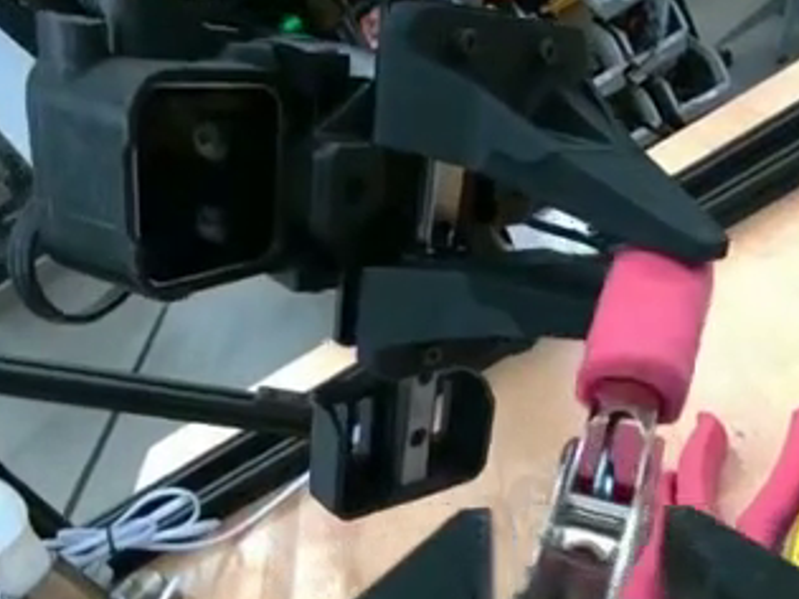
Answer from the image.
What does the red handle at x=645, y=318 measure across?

0.7 in

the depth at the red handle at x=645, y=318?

5.6 in

